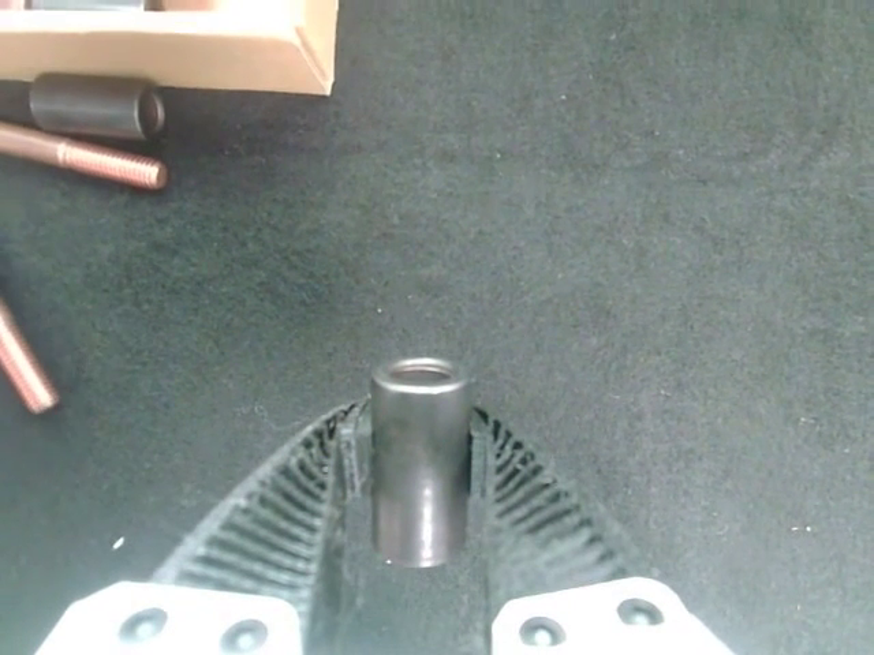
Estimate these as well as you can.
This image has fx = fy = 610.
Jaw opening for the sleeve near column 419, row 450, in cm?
1.9 cm

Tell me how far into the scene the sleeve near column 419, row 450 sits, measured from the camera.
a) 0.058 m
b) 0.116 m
b

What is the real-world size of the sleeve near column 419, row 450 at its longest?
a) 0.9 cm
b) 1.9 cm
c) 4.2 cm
c

